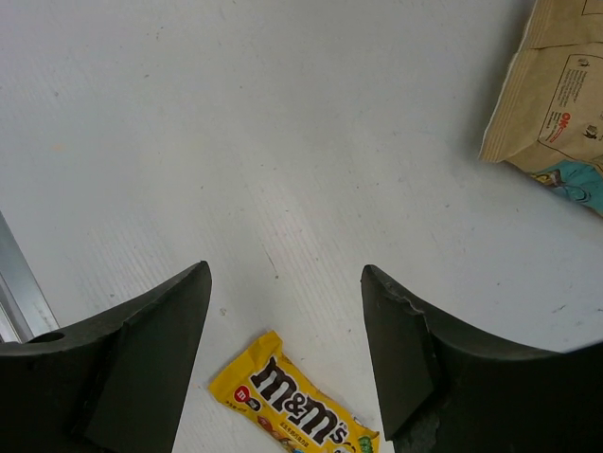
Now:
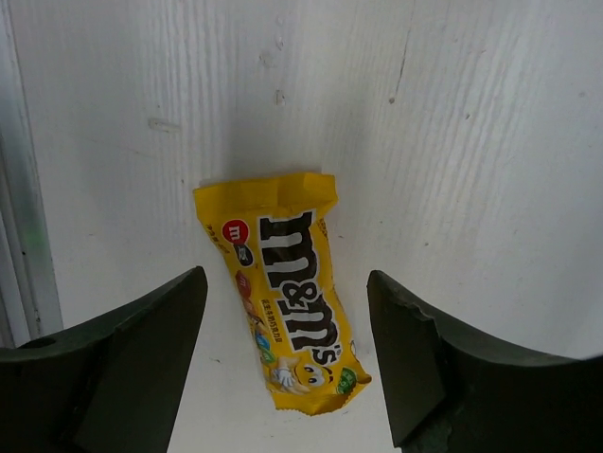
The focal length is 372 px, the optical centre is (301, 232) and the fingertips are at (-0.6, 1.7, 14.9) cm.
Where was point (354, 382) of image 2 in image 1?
[370, 441]
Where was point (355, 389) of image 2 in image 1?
[373, 445]
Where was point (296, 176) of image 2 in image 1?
[255, 343]
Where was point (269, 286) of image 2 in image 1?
[277, 412]
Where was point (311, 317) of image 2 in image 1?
[312, 414]
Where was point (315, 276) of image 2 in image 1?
[297, 388]
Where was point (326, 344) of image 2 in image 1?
[333, 426]
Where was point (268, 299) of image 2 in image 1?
[283, 421]
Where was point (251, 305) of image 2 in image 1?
[276, 433]
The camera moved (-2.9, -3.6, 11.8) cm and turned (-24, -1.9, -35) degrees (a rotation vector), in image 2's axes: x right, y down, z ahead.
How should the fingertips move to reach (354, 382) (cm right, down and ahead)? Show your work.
In image 1: (370, 441)
Lens distortion: small
Corrected for the turn = (370, 441) rotated by (24, 1.9, 35) degrees = (300, 280)
Disparity in y = 280 − 382 = -102 px
Pixels from centre = 280 − 232 = 48 px
Depth = (focal length × move down − pixels from centre × move ahead) / disparity = (372 × (-3.6) − 48 × 11.8) / (-102) = (-1339.2 − 566.4) / (-102) = -1905.6 / (-102) = 18.7 cm
Right of the camera = (x − centre x) × depth / focal length = (354 − 301) × 18.7 / 372 = 2.7 cm
Down from the camera = (y − centre y) × depth / focal length = (382 − 232) × 18.7 / 372 = 7.5 cm
Offset = (right, down, depth) − fingertips = (2.7, 7.5, 18.7) − (-0.6, 1.7, 14.9) = (3.3, 5.8, 3.8) cm
Between the fingers? no
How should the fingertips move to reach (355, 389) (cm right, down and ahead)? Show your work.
In image 1: (373, 445)
Lens distortion: small
Corrected for the turn = (373, 445) rotated by (24, 1.9, 35) degrees = (300, 283)
Disparity in y = 283 − 389 = -106 px
Pixels from centre = 283 − 232 = 51 px
Depth = (focal length × move down − pixels from centre × move ahead) / disparity = (372 × (-3.6) − 51 × 11.8) / (-106) = (-1339.2 − 601.8) / (-106) = -1941 / (-106) = 18.3 cm
Right of the camera = (x − centre x) × depth / focal length = (355 − 301) × 18.3 / 372 = 2.7 cm
Down from the camera = (y − centre y) × depth / focal length = (389 − 232) × 18.3 / 372 = 7.7 cm
Offset = (right, down, depth) − fingertips = (2.7, 7.7, 18.3) − (-0.6, 1.7, 14.9) = (3.3, 6.0, 3.4) cm
Between the fingers? no
